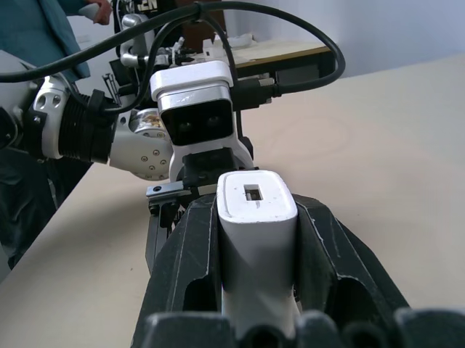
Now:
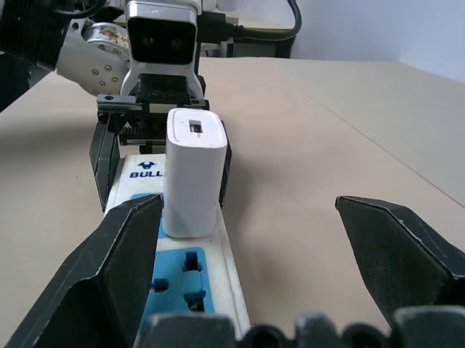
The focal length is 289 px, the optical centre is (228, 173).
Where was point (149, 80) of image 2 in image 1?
[193, 160]
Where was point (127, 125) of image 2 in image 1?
[180, 208]
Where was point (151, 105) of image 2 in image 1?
[200, 188]
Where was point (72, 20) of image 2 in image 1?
[119, 115]
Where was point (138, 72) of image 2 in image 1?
[181, 155]
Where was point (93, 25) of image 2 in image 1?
[137, 113]
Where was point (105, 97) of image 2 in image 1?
[154, 189]
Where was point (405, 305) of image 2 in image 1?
on the gripper
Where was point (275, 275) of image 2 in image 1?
out of view
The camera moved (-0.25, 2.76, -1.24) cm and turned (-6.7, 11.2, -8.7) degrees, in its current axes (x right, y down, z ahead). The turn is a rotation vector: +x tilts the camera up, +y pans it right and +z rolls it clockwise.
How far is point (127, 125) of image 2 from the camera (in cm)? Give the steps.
Match in image 1: (180, 208)
Lens distortion: small
Without the rotation = (180, 208) rotated by (6.7, -11.2, 8.7) degrees = (117, 163)
Disparity in y = 163 - 125 = 38 px
Pixels from centre = 163 - 173 = -10 px
Depth = (focal length * move down - pixels from centre * move ahead) / disparity = (289 * 2.76 - (-10) * (-1.24)) / 38 = (797.64 - 12.4) / 38 = 785.24 / 38 = 20.7 cm
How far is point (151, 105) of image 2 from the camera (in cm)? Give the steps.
Match in image 1: (200, 188)
Lens distortion: small
Without the rotation = (200, 188) rotated by (6.7, -11.2, 8.7) degrees = (142, 145)
Disparity in y = 145 - 105 = 40 px
Pixels from centre = 145 - 173 = -28 px
Depth = (focal length * move down - pixels from centre * move ahead) / disparity = (289 * 2.76 - (-28) * (-1.24)) / 40 = (797.64 - 34.72) / 40 = 762.92 / 40 = 19.1 cm
